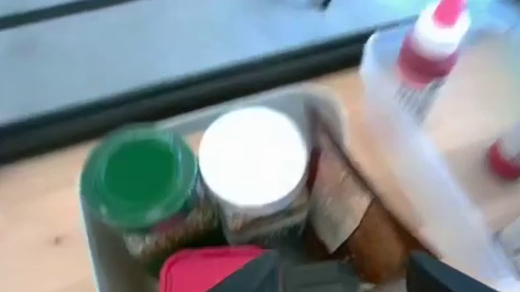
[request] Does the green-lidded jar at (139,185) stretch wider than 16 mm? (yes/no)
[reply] yes
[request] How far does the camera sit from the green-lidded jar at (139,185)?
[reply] 152 mm
